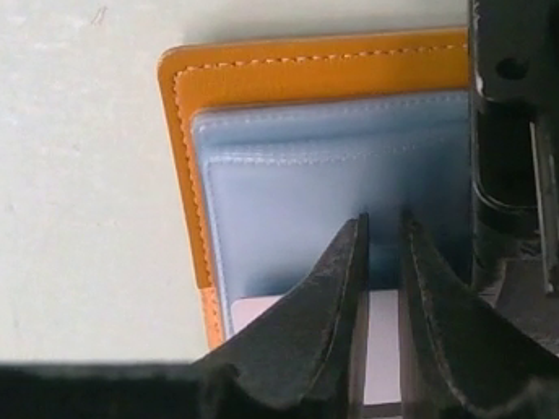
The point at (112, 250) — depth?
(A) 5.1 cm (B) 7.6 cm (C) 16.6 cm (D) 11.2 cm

(C) 16.6 cm

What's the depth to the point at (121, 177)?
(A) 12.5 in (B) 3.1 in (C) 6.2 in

(C) 6.2 in

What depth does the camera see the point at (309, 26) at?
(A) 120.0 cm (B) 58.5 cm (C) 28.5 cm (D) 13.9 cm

(D) 13.9 cm

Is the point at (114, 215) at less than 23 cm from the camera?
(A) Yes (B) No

(A) Yes

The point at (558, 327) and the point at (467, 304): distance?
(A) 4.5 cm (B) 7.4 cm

(A) 4.5 cm

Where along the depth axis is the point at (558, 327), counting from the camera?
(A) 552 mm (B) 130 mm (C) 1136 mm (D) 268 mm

(B) 130 mm

